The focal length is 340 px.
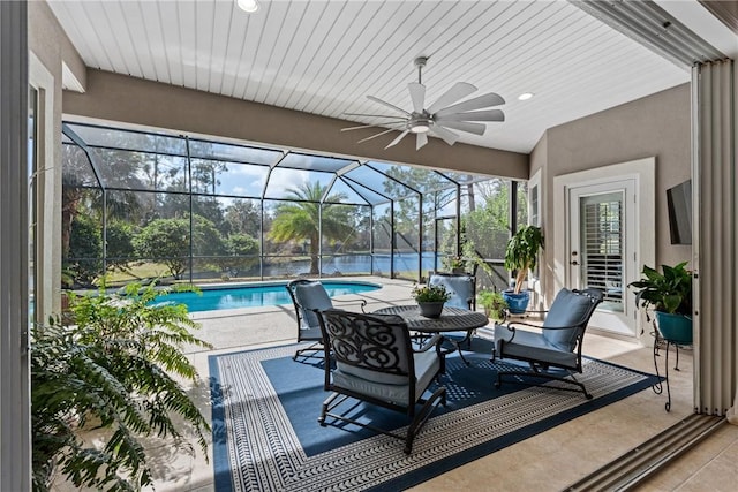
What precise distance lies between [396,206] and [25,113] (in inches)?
407

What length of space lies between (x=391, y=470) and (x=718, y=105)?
331 centimetres

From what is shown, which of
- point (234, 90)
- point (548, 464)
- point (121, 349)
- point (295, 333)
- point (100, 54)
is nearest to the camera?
point (121, 349)

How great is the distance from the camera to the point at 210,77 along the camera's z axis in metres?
3.54

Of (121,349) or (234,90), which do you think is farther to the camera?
(234,90)

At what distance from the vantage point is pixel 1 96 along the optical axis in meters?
0.83

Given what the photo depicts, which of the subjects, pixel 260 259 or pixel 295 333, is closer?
pixel 295 333

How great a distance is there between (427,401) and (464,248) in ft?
19.2

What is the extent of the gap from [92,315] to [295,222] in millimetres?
8632

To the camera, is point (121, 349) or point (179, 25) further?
point (179, 25)

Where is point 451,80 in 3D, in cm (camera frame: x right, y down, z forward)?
(88, -177, 367)

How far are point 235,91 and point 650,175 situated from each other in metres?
5.07

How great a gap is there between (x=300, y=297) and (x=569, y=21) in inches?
137

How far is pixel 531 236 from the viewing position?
559 centimetres

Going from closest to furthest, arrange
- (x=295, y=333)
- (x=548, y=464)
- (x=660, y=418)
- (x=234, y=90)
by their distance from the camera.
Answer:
(x=548, y=464)
(x=660, y=418)
(x=234, y=90)
(x=295, y=333)

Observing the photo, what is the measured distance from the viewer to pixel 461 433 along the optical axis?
234 centimetres

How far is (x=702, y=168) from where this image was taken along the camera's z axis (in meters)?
2.50

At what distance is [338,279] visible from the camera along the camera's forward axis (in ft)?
36.9

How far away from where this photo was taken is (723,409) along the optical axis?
2.46m

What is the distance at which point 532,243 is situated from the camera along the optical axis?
5.57m

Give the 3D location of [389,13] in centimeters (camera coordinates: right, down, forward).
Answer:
(15, -173, 256)

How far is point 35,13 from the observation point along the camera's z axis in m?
2.24

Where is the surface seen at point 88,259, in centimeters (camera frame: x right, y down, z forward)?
(-652, 32, 800)
